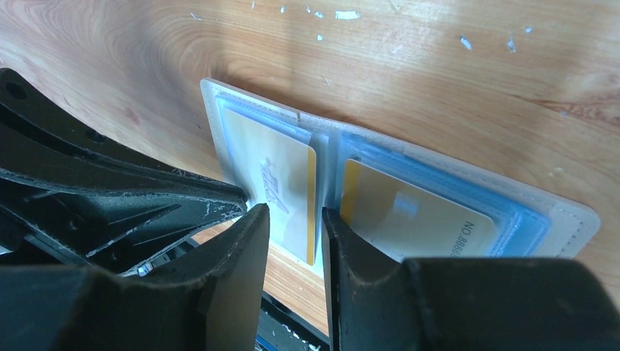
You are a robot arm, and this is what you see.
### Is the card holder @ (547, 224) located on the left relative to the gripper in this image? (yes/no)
No

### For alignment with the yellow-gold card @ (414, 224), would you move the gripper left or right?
For the yellow-gold card @ (414, 224), it's right.

